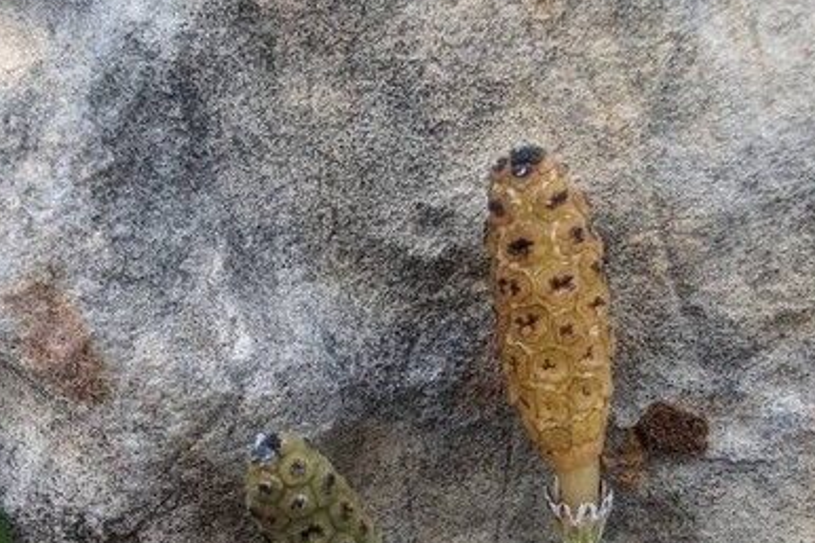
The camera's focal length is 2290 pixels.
Estimate the physical length of the small immature cone at pixel (550, 313) from the picture. In cm, please. Tell me briefly. Answer: Best guess, 2.0cm.
